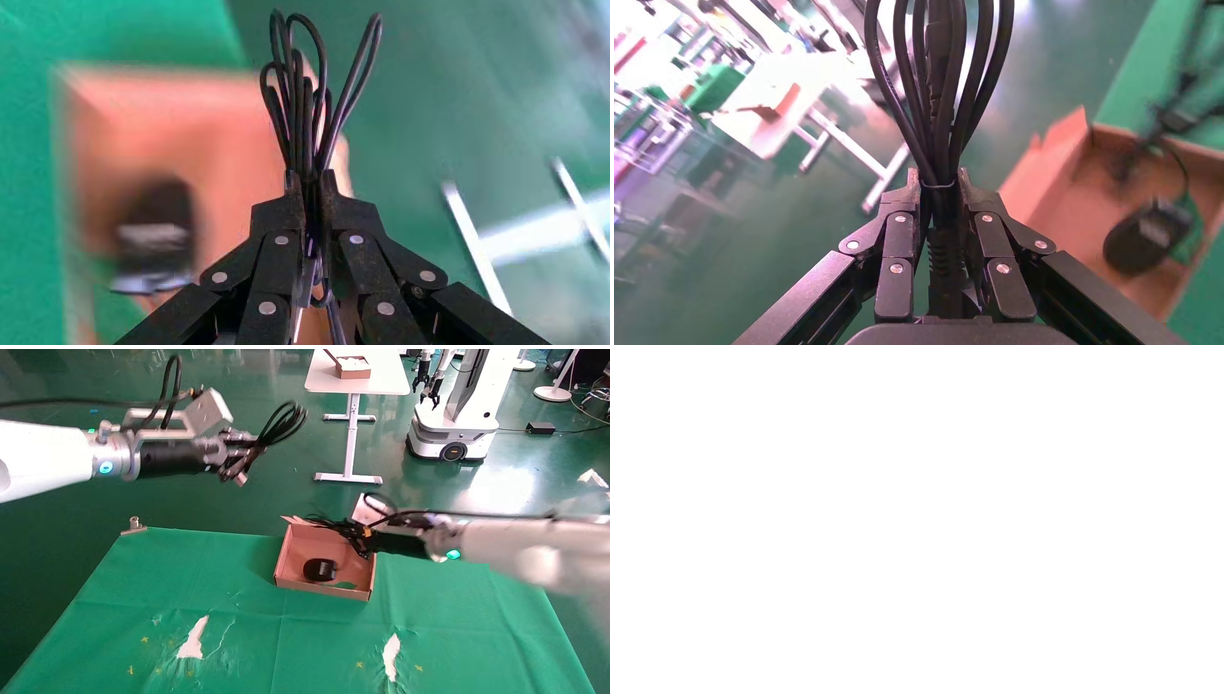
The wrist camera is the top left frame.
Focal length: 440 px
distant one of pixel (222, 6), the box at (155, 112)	Pixel (222, 6)
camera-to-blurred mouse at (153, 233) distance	12.0 inches
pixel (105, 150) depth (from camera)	12.2 inches
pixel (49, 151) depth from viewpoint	11.4 inches
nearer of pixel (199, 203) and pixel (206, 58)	Pixel (199, 203)
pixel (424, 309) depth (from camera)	3.8 inches
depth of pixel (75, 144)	11.8 inches
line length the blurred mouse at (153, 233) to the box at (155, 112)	4.0 inches
